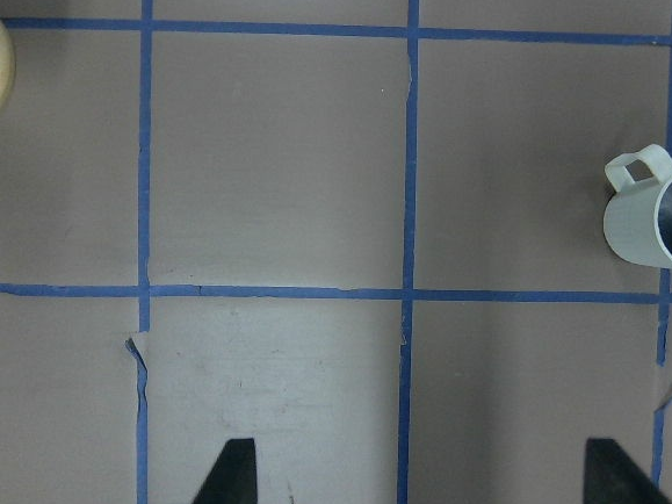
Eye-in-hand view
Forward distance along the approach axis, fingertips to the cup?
~35.1cm
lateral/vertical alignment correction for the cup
Right: 25.9cm / up: 5.8cm
